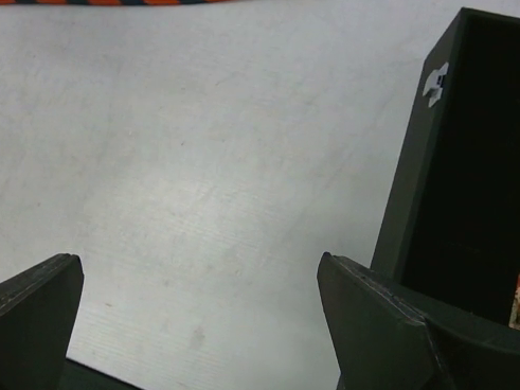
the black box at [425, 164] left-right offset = Right 6.4 inches.
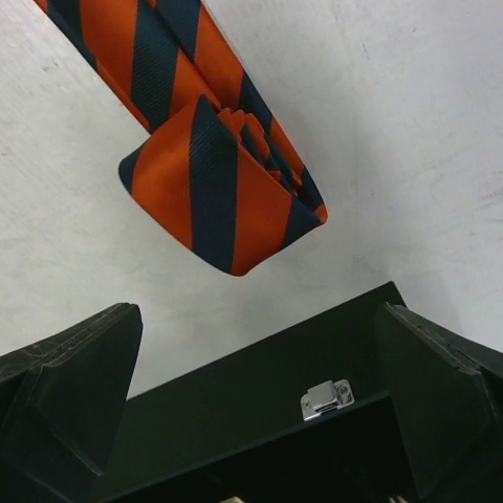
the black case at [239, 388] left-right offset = Left 0.4 inches.
